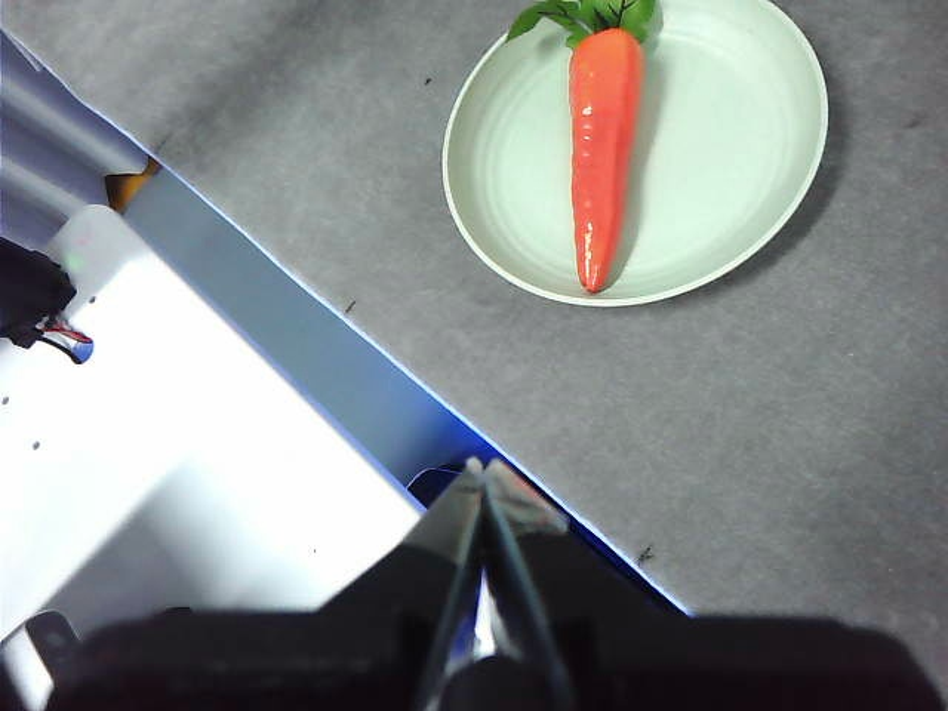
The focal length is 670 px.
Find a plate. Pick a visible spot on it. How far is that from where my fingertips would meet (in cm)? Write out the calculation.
Where the fingertips would meet: at (485, 482), depth ≈ 13.4 cm
Plate: at (711, 165), depth ≈ 35.4 cm
Ahead = object depth - fingertip depth = 35.4 - 13.4 = 22.0 cm
Right of the fingertips ≈ 11.9 cm
Down from the fingertips ≈ -12.5 cm
Straight-line distance = sqrt(ahead^2 + right^2 + down^2) = sqrt(22.0^2 + 11.9^2 + (-12.5)^2) = 28.0 cm
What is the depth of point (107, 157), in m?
1.56
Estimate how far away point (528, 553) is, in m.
0.09
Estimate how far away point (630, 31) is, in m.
0.36
